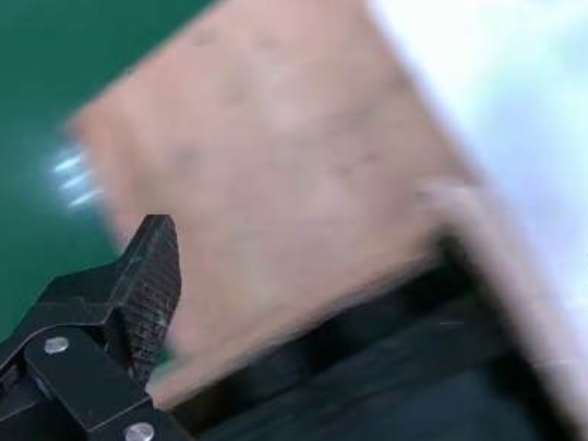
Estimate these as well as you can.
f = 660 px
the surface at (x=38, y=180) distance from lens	49.0cm.
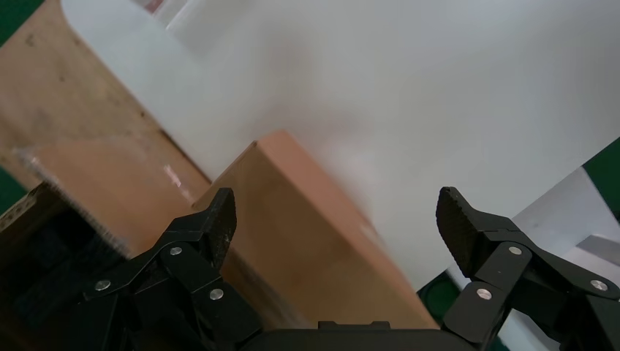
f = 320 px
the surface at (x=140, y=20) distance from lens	35.9cm.
